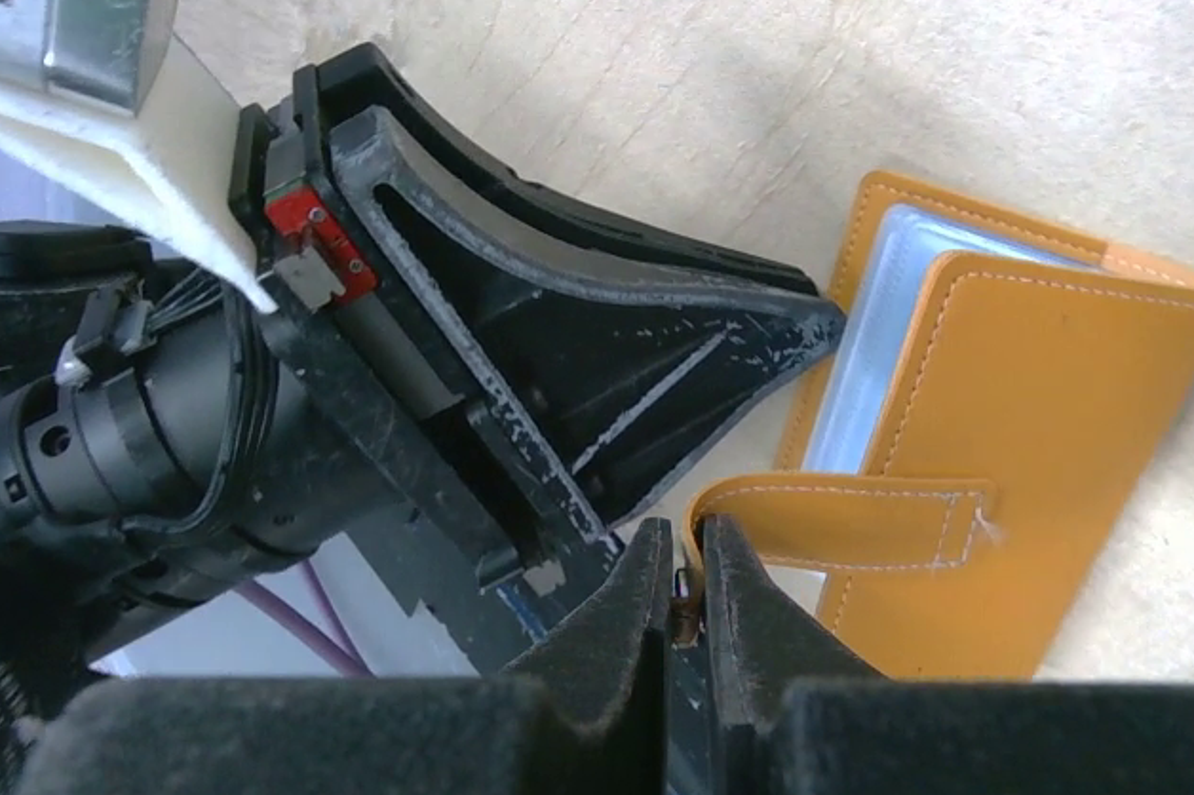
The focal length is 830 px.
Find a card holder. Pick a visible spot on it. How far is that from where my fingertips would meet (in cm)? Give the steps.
Where the fingertips would meet: at (689, 529), depth ≈ 15.0 cm
Card holder: at (1059, 331), depth ≈ 14.6 cm
Forward = object depth - fingertip depth = 14.6 - 15.0 = -0.4 cm
Right of the fingertips ≈ 6.6 cm
Down from the fingertips ≈ -3.5 cm
Total distance = sqrt(forward^2 + right^2 + down^2) = sqrt((-0.4)^2 + 6.6^2 + (-3.5)^2) = 7.5 cm
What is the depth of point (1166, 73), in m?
0.164
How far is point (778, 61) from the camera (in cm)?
21.3
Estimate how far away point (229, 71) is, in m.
0.379
